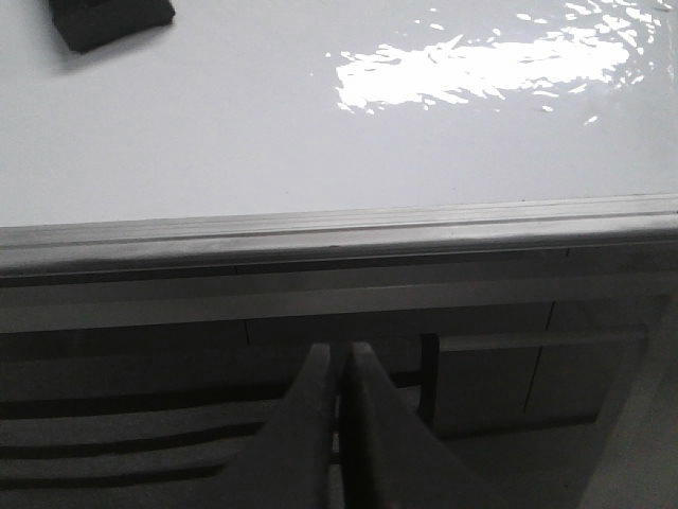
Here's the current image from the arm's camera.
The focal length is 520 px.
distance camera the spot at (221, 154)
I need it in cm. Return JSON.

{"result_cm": 25.7}

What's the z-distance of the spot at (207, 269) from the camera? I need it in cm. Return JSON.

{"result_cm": 25.0}

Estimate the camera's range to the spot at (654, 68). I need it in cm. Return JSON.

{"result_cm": 26.7}

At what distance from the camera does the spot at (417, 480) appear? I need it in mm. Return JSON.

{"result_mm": 67}

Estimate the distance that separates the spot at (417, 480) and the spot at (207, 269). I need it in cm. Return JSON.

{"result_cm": 19.8}

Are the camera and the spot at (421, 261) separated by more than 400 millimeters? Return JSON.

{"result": false}

